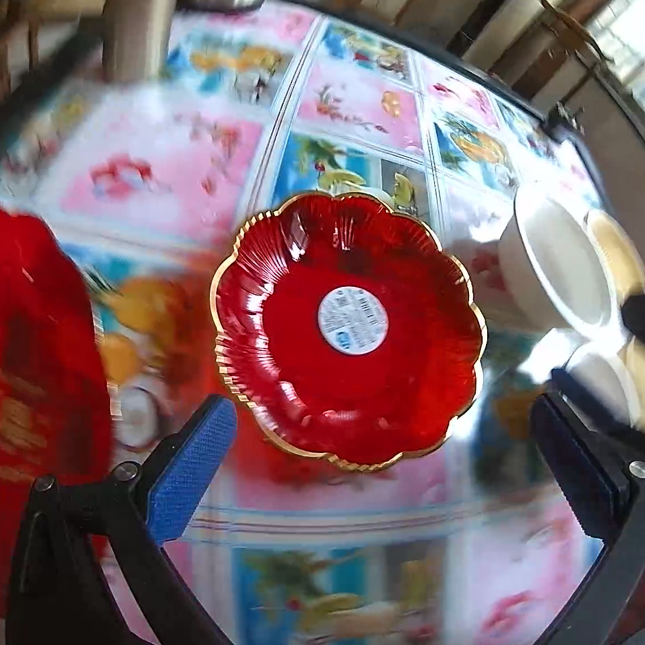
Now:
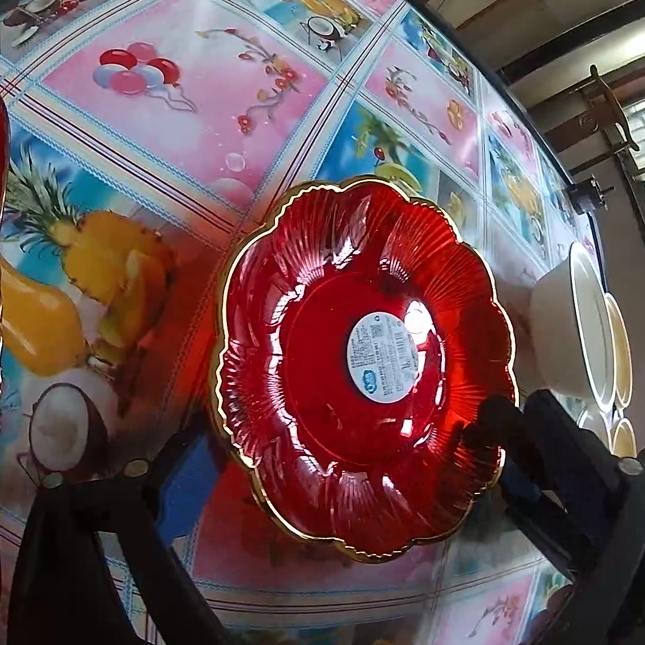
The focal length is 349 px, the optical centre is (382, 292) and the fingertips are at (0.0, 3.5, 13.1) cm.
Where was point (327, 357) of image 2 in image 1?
[303, 329]
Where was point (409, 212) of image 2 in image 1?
[340, 208]
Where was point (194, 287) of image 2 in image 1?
[203, 306]
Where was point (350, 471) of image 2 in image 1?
[340, 408]
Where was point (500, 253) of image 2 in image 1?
[460, 207]
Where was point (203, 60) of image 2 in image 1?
[164, 149]
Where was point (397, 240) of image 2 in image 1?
[340, 230]
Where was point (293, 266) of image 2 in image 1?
[257, 274]
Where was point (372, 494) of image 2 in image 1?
[363, 423]
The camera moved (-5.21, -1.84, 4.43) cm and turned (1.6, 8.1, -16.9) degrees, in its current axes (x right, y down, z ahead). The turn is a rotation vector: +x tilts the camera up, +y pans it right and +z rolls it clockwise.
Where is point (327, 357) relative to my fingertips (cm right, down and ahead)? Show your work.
In image 1: (303, 329)
Lens distortion: small
Corrected for the turn = (303, 329) rotated by (-1.6, -8.1, 16.9) degrees = (240, 307)
Shift in x = 240 - 327 = -87 px
Pixels from centre = 240 - 382 = -142 px
Depth = (focal length * move right - pixels from centre * move ahead) / shift = (349 * (-5.21) - (-142) * 4.43) / (-87) = (-1818.29 - (-629.06)) / (-87) = -1189.23 / (-87) = 13.7 cm
Right of the camera = (x - centre x) * depth / focal length = (327 - 382) * 13.7 / 349 = -2.2 cm
Down from the camera = (y - centre y) * depth / focal length = (357 - 292) * 13.7 / 349 = 2.6 cm
Offset = (right, down, depth) - fingertips = (-2.2, 2.6, 13.7) - (0.0, 3.5, 13.1) = (-2.2, -0.9, 0.6) cm
Would closing now pinch that exact spot? maybe
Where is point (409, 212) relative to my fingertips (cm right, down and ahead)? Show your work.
In image 1: (340, 208)
Lens distortion: small
Corrected for the turn = (340, 208) rotated by (-1.6, -8.1, 16.9) degrees = (316, 200)
Shift in x = 316 - 409 = -93 px
Pixels from centre = 316 - 382 = -66 px
Depth = (focal length * move right - pixels from centre * move ahead) / shift = (349 * (-5.21) - (-66) * 4.43) / (-93) = (-1818.29 - (-292.38)) / (-93) = -1525.91 / (-93) = 16.4 cm
Right of the camera = (x - centre x) * depth / focal length = (409 - 382) * 16.4 / 349 = 1.3 cm
Down from the camera = (y - centre y) * depth / focal length = (212 - 292) * 16.4 / 349 = -3.8 cm
Offset = (right, down, depth) - fingertips = (1.3, -3.8, 16.4) - (0.0, 3.5, 13.1) = (1.3, -7.3, 3.3) cm
Would closing now pinch that exact spot? no
